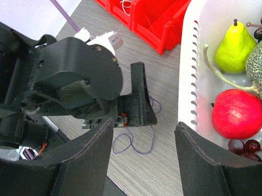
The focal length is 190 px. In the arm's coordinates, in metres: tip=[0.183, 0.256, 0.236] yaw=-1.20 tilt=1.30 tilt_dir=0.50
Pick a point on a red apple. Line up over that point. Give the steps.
Red apple: pixel (237, 112)
Where the gripper would land: (196, 156)
Gap right in the image: about 0.075 m
Gap up in the image: about 0.046 m
Image right, in the arm's axes = (cos(yaw), sin(yaw)) = (cos(-1.20), sin(-1.20)) = (0.362, -0.932)
Image up, in the arm's axes = (-sin(yaw), cos(yaw)) = (0.932, 0.362)
Move = gap right * image right + gap up * image up = 0.075 * (0.362, -0.932) + 0.046 * (0.932, 0.362) = (0.070, -0.053) m
Target = tip + move = (0.183, 0.256) + (0.070, -0.053) = (0.253, 0.203) m
Distance to move = sqrt(0.070^2 + (-0.053)^2) = 0.088 m
Lined up before the move (within 0.02 m)? 0.088 >= 0.02, so no
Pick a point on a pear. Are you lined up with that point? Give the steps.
Pear: pixel (234, 47)
Where the gripper would land: (196, 156)
Gap right in the image: about 0.090 m
Gap up in the image: about 0.151 m
Image right, in the arm's axes = (cos(yaw), sin(yaw)) = (cos(-1.20), sin(-1.20)) = (0.362, -0.932)
Image up, in the arm's axes = (-sin(yaw), cos(yaw)) = (0.932, 0.362)
Move = gap right * image right + gap up * image up = 0.090 * (0.362, -0.932) + 0.151 * (0.932, 0.362) = (0.173, -0.029) m
Target = tip + move = (0.183, 0.256) + (0.173, -0.029) = (0.356, 0.227) m
Distance to move = sqrt(0.173^2 + (-0.029)^2) = 0.175 m
Lined up (within 0.02 m)? 0.175 >= 0.02, so no
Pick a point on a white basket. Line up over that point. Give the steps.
White basket: pixel (189, 83)
Where the gripper would land: (196, 156)
Gap right in the image: about 0.028 m (measured in the arm's xy plane; from this camera angle, the point appears left of the landing spot)
Gap up in the image: about 0.065 m
Image right, in the arm's axes = (cos(yaw), sin(yaw)) = (cos(-1.20), sin(-1.20)) = (0.362, -0.932)
Image up, in the arm's axes = (-sin(yaw), cos(yaw)) = (0.932, 0.362)
Move = gap right * image right + gap up * image up = 0.028 * (0.362, -0.932) + 0.065 * (0.932, 0.362) = (0.071, -0.003) m
Target = tip + move = (0.183, 0.256) + (0.071, -0.003) = (0.254, 0.253) m
Distance to move = sqrt(0.071^2 + (-0.003)^2) = 0.071 m
Lined up before the move (within 0.02 m)? 0.071 >= 0.02, so no
